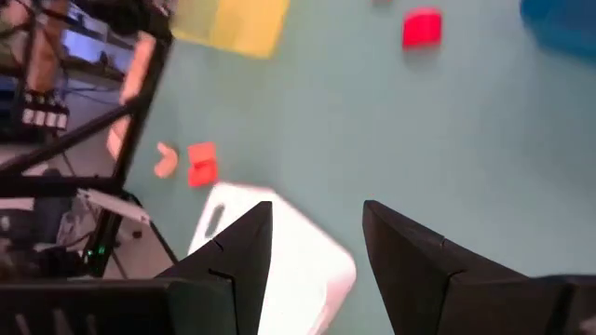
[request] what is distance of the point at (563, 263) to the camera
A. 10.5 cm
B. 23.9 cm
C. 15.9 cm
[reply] B
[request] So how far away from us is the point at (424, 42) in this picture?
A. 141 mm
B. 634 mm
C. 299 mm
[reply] C
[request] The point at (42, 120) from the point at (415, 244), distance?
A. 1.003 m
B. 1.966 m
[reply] B
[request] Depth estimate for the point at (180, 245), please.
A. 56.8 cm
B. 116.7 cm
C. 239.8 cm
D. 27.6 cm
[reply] A
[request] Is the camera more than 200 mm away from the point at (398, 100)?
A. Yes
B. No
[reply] A
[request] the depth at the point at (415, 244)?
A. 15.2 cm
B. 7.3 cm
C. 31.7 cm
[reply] B
